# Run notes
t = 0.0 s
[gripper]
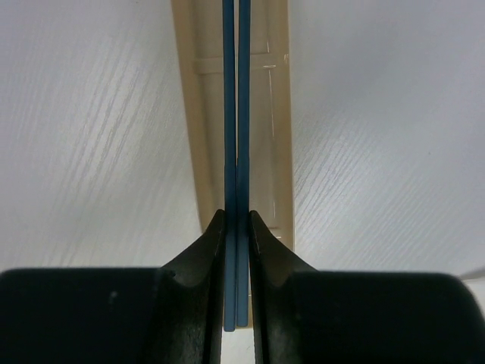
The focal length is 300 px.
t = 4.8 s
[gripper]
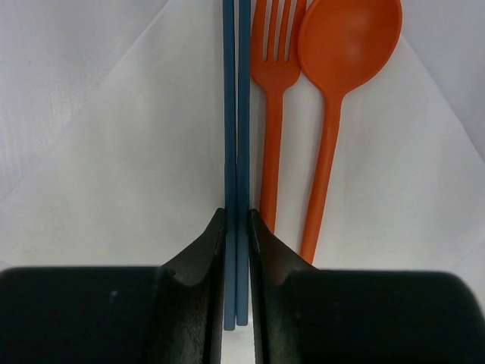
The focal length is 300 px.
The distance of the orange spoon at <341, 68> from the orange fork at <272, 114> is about 3.4 cm.
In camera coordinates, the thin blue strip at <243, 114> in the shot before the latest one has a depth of 13.4 cm.
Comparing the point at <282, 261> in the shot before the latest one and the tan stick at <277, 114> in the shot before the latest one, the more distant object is the tan stick at <277, 114> in the shot before the latest one.
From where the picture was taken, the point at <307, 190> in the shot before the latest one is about 17.1 cm away.
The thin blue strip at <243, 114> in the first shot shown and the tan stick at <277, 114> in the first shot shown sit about 2.7 cm from each other.
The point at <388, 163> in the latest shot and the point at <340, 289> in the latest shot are 13.4 cm apart.
